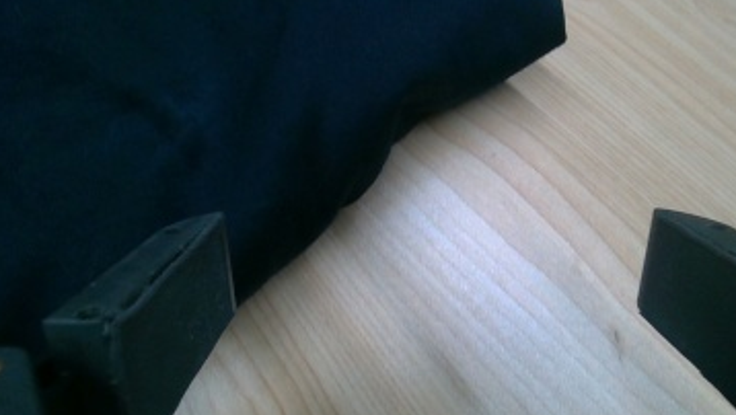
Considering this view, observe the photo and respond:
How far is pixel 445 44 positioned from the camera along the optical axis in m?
0.138

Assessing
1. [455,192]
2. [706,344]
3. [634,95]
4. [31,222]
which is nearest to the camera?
[706,344]

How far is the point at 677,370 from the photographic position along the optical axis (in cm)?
14.0

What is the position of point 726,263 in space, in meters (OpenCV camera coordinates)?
(0.055, 0.009, 0.065)

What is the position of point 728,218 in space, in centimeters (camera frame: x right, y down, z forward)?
(14.3, 0.5, 16.9)

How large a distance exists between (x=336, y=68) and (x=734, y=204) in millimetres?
169

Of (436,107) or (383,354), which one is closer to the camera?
(383,354)

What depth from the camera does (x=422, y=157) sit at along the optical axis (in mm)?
166

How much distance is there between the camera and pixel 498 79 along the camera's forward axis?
0.533ft

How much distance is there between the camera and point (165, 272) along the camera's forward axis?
6.7cm

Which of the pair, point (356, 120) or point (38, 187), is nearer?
point (38, 187)

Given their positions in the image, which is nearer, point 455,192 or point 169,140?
point 169,140

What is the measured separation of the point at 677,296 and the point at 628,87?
0.505 ft

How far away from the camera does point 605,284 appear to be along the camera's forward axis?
151 mm

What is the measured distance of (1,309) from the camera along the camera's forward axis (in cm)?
8.4

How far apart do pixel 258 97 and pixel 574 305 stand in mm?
119

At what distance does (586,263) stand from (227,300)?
0.403ft

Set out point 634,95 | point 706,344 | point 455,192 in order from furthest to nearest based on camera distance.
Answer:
point 634,95 > point 455,192 > point 706,344

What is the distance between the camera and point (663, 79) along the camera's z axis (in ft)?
0.660

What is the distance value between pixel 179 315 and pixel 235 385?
0.065 meters

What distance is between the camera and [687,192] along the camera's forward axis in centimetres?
17.2

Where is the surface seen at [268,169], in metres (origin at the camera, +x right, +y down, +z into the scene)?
(-0.026, -0.010, 0.118)
